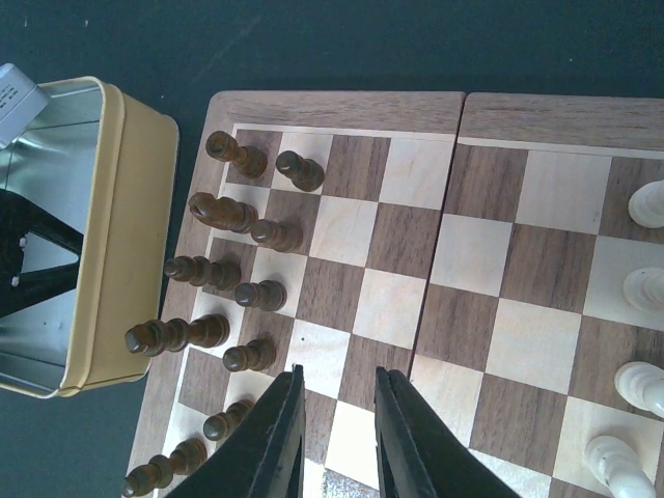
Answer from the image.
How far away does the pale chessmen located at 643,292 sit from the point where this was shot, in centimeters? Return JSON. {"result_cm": 14.2}
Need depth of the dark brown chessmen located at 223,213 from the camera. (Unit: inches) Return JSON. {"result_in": 7.4}
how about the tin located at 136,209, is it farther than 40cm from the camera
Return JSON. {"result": false}
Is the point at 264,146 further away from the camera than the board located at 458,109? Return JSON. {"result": true}
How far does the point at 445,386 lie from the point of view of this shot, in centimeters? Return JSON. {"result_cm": 16.6}
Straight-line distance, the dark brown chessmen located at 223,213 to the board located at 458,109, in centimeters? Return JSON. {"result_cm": 11.5}
